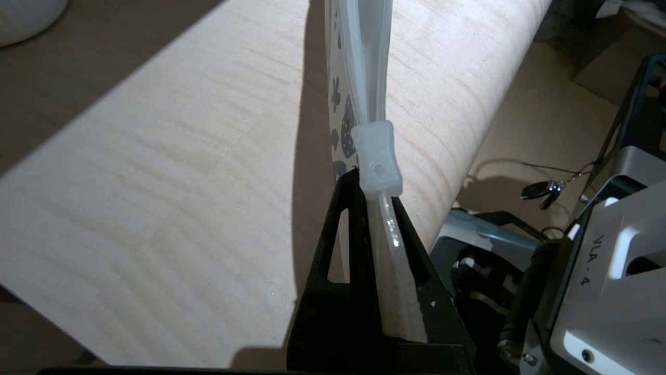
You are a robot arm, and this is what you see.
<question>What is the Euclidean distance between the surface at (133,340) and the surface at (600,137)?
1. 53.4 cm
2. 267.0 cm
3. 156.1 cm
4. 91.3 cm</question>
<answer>3.</answer>
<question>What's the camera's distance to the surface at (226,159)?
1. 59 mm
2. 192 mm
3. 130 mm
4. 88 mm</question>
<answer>2.</answer>
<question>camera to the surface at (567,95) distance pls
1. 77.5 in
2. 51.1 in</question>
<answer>2.</answer>
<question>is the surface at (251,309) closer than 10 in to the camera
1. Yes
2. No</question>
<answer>1.</answer>
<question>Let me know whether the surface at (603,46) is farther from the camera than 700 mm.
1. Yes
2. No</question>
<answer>1.</answer>
